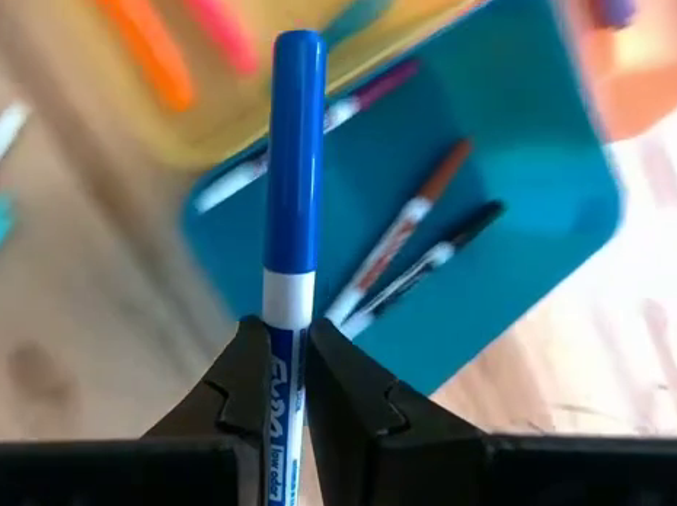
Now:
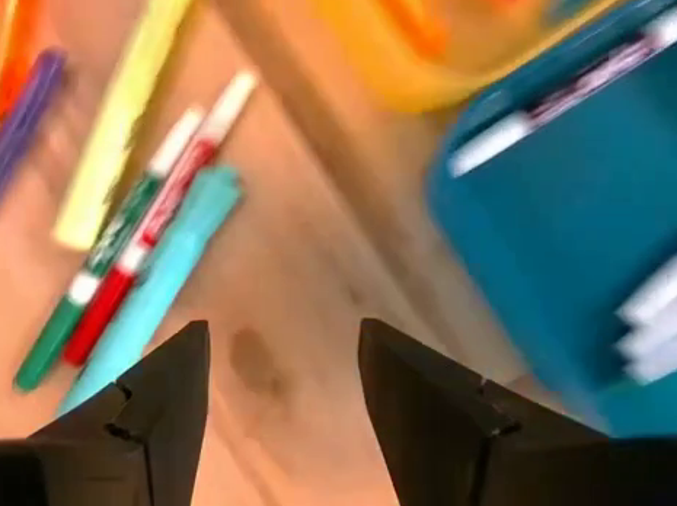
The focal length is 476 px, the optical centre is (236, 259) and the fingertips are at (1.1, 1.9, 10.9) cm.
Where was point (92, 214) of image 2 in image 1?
out of view
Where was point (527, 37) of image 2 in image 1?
[253, 105]
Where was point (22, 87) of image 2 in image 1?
out of view
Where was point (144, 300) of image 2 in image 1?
out of view
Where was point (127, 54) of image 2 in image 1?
out of view
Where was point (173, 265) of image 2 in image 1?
out of view
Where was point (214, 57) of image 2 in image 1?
out of view
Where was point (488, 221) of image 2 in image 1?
[225, 247]
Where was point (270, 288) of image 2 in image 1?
[48, 308]
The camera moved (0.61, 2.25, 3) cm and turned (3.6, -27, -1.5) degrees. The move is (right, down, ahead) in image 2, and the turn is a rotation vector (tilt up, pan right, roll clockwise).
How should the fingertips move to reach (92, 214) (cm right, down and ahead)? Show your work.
Same point in image 1: out of view, so can't triangulate
Depth by eye ≈ 18.7 cm
Right of the camera = (x − centre x) × depth / focal length = (92 − 236) × 18.7 / 476 = -5.7 cm
Down from the camera = (y − centre y) × depth / focal length = (214 − 259) × 18.7 / 476 = -1.8 cm
Offset = (right, down, depth) − fingertips = (-5.7, -1.8, 18.7) − (1.1, 1.9, 10.9) = (-6.8, -3.7, 7.8) cm
Would closing now pinch that exact spot? no
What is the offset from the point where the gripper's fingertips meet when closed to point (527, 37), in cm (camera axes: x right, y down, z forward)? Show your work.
Same point in image 1: (253, 105)
Lens distortion: small
With the camera's turn undone = (253, 105) rotated by (-3.6, 27, 1.5) degrees = (502, 122)
Shift in y = 122 − 37 = 85 px
Pixels from centre = 122 − 259 = -137 px
Depth = (focal length × move down − pixels from centre × move ahead) / shift = (476 × 2.25 − (-137) × 3) / 85 = (1071 − (-411)) / 85 = 1482 / 85 = 17.4 cm
Right of the camera ≈ 10.8 cm
Down from the camera ≈ -8.3 cm
Offset = (right, down, depth) − fingertips = (10.8, -8.3, 17.4) − (1.1, 1.9, 10.9) = (9.7, -10.2, 6.5) cm
Would closing now pinch that exact spot? no
